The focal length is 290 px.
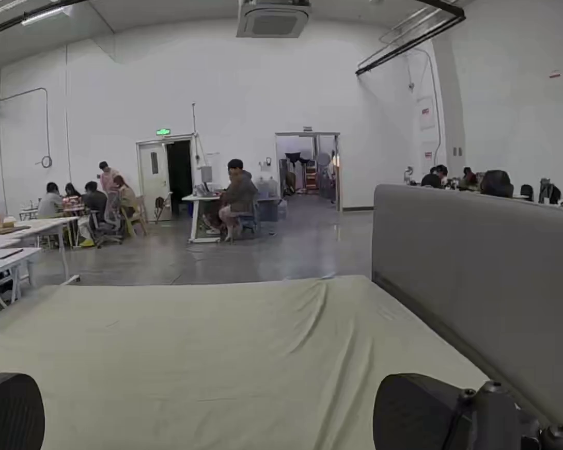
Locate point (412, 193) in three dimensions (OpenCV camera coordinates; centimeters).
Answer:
(57.9, -13.5, 122.6)

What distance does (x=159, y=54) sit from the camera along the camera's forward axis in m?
6.302

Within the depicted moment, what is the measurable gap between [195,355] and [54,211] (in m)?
4.767

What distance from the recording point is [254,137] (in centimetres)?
713.9

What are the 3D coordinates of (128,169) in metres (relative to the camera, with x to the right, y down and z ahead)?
(-3.787, -1.467, 6.616)

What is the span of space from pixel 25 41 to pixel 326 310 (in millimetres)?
9119

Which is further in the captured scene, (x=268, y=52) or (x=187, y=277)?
(x=268, y=52)

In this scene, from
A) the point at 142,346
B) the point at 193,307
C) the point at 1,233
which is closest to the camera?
the point at 142,346

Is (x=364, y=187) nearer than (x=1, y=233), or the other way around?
(x=1, y=233)

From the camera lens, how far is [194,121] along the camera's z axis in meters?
6.781

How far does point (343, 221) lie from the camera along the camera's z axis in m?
6.603

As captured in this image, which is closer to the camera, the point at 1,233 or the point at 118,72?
the point at 1,233

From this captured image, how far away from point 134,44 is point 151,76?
3.635ft

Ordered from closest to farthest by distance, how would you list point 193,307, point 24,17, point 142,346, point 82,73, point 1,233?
point 142,346
point 193,307
point 1,233
point 24,17
point 82,73

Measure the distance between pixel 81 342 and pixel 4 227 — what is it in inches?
91.17

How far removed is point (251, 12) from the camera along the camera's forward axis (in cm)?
334.0

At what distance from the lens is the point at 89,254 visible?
393.1 centimetres

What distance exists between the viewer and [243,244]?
4660 mm

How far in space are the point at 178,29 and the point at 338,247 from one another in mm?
6663

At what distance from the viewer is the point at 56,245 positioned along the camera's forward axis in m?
4.235

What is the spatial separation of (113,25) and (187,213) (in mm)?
5542

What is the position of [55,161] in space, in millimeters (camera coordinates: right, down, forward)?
(-5950, -1812, 6136)

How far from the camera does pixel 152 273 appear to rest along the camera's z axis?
125.05 inches
